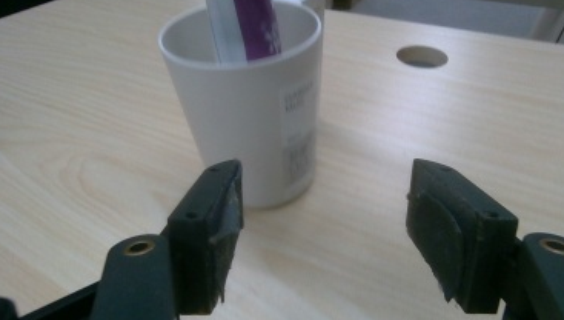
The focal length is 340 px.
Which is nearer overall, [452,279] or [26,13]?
[452,279]

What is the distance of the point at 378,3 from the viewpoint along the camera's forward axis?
6.952 ft

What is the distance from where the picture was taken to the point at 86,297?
0.212 ft

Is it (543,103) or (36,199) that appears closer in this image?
(36,199)

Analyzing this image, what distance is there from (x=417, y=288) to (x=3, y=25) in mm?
581

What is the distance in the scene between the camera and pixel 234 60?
14.7 centimetres

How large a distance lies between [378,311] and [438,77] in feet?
0.745

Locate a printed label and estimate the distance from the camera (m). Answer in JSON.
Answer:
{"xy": [301, 136], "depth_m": 0.173}

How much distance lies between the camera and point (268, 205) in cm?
19.8

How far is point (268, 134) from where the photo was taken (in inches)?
6.31

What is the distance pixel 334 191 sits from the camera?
0.688 feet

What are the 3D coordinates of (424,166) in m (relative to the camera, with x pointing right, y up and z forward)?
(0.040, -0.002, 0.091)

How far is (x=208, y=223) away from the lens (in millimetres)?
69

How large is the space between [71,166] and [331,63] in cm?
23.9

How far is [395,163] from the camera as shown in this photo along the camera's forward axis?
224 mm

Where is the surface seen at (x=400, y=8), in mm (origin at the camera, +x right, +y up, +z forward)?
(737, 941, 2041)

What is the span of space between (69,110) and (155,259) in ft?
0.962
